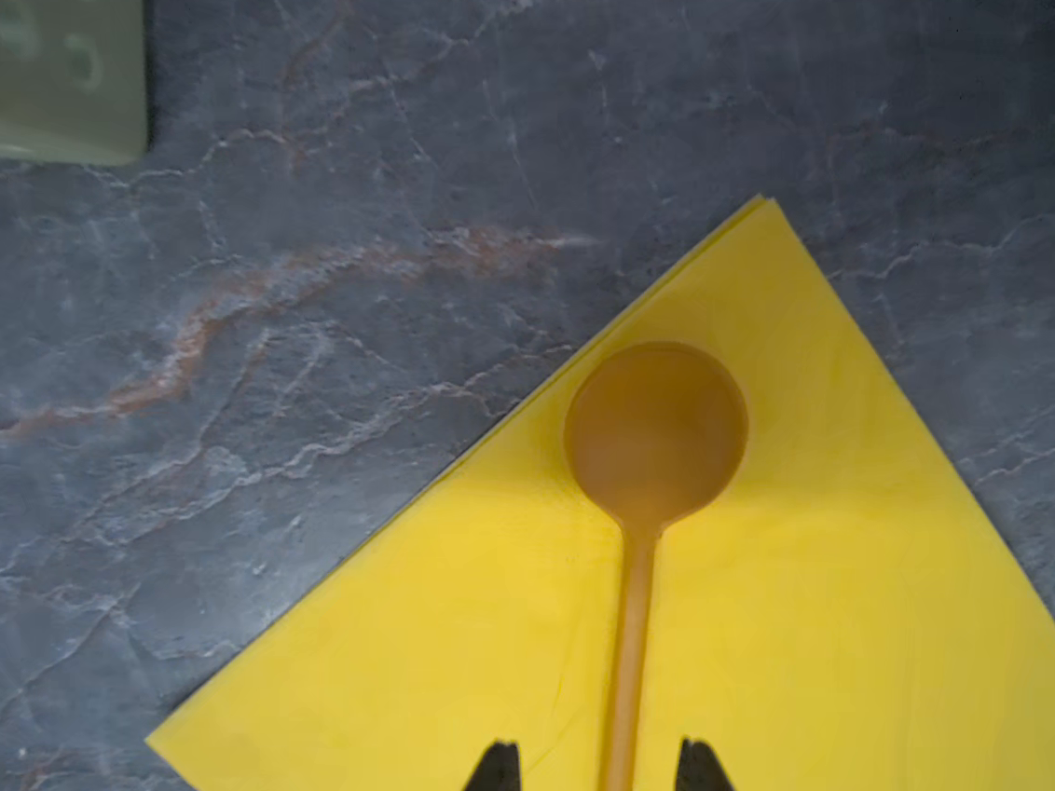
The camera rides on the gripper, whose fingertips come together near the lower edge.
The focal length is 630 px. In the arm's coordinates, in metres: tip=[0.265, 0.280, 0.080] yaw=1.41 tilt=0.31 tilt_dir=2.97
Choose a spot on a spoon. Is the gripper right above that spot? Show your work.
Spoon: at (658, 420)
Where the gripper would land: (588, 591)
Offset right in the picture ≈ 0.016 m
Offset up in the picture ≈ 0.044 m
Picture right, in the arm's axes = (cos(yaw), sin(yaw)) = (cos(1.41), sin(1.41)) = (0.160, 0.987)
Picture up, in the arm's axes = (-sin(yaw), cos(yaw)) = (-0.987, 0.160)
Move = offset right × picture right + offset up × picture up = 0.016 × (0.160, 0.987) + 0.044 × (-0.987, 0.160) = (-0.041, 0.023) m
Target = tip + move = (0.265, 0.280) + (-0.041, 0.023) = (0.224, 0.303) m
Length of the move = √((-0.041)² + 0.023²) = 0.047 m
Lined up (within 0.02 m)? 0.047 ≥ 0.02, so no
